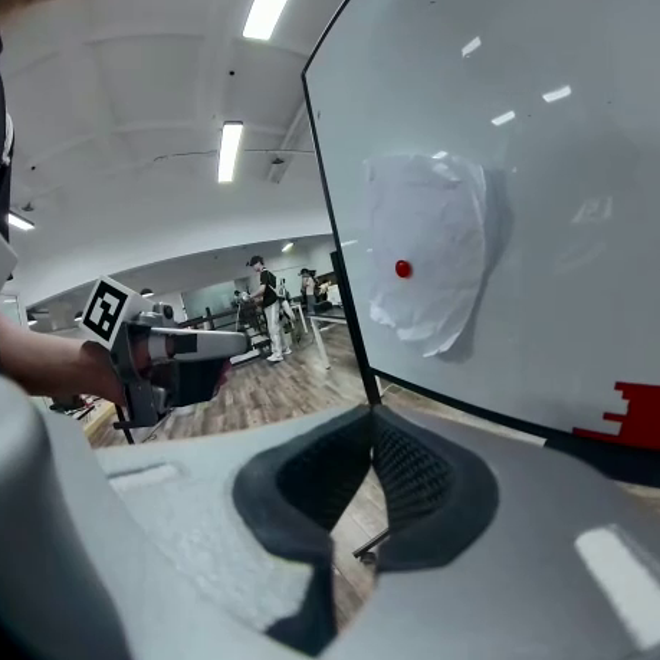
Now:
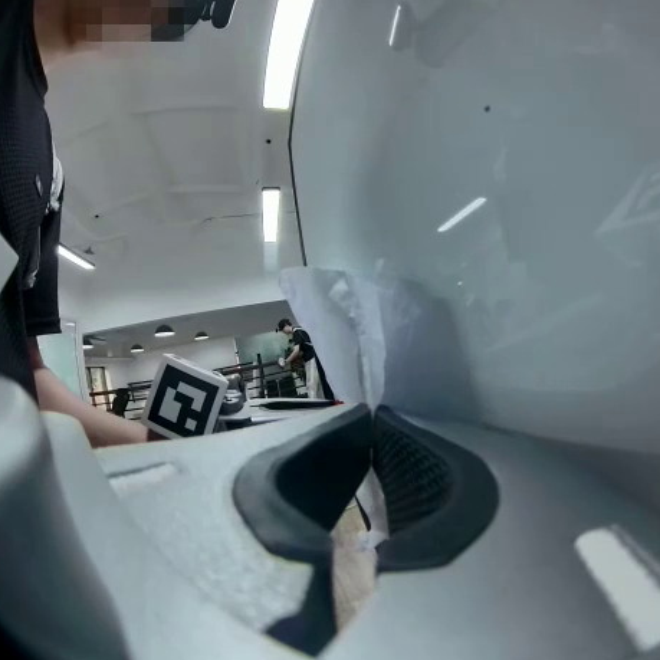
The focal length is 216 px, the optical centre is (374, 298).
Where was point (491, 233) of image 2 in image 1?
[529, 160]
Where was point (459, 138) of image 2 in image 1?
[522, 127]
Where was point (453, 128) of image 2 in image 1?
[520, 123]
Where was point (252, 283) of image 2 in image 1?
[203, 230]
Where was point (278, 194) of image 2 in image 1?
[240, 130]
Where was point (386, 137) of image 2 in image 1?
[479, 110]
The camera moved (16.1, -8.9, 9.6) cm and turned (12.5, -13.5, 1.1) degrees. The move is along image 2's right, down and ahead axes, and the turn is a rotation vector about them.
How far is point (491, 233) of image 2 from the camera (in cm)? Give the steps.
Match in image 1: (529, 160)
Lens distortion: too large to triangulate
Estimated depth ≈ 6.3 cm
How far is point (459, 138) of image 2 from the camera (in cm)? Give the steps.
Match in image 1: (522, 127)
Lens distortion: too large to triangulate
Estimated depth ≈ 6.5 cm
